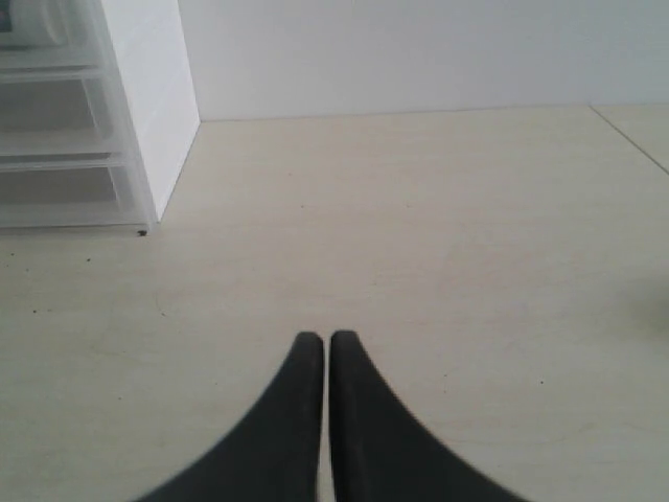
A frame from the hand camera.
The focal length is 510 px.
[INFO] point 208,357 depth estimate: 34.8 cm.
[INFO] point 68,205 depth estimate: 46.6 cm.
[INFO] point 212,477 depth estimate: 6.3 cm.
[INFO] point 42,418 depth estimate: 31.3 cm.
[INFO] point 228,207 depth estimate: 50.1 cm.
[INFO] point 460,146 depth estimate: 59.2 cm.
